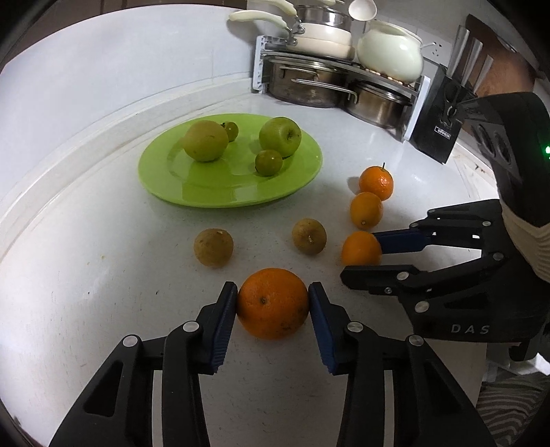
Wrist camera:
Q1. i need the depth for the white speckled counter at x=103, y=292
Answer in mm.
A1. 124 millimetres

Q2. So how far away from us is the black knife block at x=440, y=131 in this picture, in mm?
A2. 315 millimetres

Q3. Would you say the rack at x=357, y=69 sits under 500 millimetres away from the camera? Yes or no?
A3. Yes

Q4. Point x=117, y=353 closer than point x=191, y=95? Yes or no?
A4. Yes

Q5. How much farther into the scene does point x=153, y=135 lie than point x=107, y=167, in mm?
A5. 61 millimetres

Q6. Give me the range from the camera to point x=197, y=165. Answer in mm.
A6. 224 millimetres

